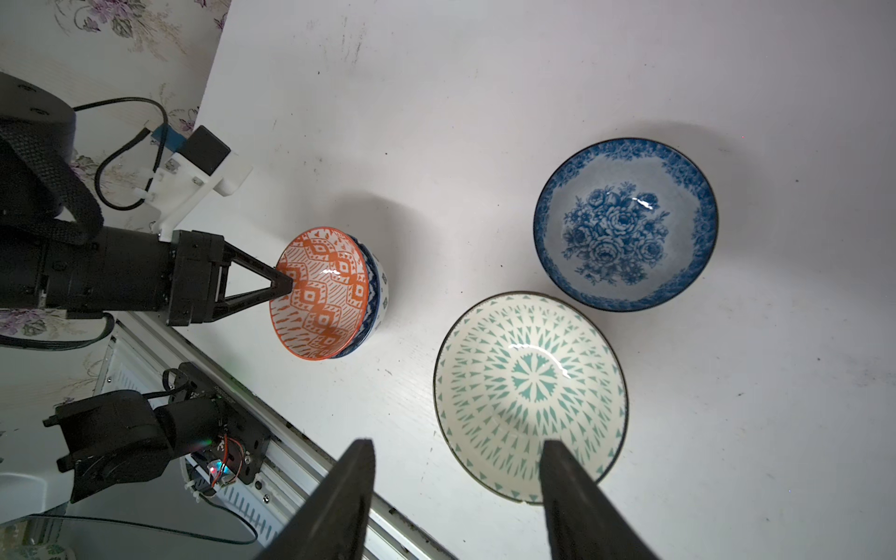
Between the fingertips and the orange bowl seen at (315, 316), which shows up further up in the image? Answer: the orange bowl seen at (315, 316)
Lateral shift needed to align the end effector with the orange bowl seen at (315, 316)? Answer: left 146 mm
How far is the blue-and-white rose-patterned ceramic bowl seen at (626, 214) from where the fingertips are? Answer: 244 mm
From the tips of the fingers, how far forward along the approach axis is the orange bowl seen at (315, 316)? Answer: 220 mm
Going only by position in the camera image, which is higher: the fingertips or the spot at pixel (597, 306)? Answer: the spot at pixel (597, 306)
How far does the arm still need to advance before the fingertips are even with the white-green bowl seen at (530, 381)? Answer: 117 mm
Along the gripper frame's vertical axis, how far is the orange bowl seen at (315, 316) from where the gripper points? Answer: down 96 mm
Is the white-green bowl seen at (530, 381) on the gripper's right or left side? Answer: right
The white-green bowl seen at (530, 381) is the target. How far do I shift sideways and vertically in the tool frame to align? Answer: right 59 mm; down 82 mm
